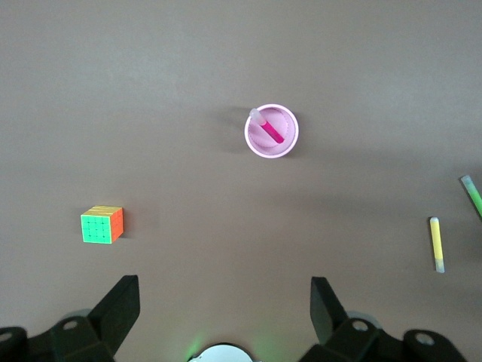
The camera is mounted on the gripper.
What's the along-axis gap between the gripper tips and the pink marker?
A. 32 cm
B. 15 cm
-> A
Along the approach vector, what's the offset from the TCP to the pink cup?
A. 430 cm
B. 92 cm
C. 42 cm
D. 199 cm
-> C
In the gripper's frame of reference, is the pink cup up or down from the jaws' axis, and how much?
A. up 10 cm
B. down 10 cm
-> A
How far do I shift left or right to line up with the pink cup?
A. right 5 cm
B. left 5 cm
-> A
Which way, up or down in its own camera frame, should the end effector shift to point directly at the pink marker?
A. up
B. down
-> A
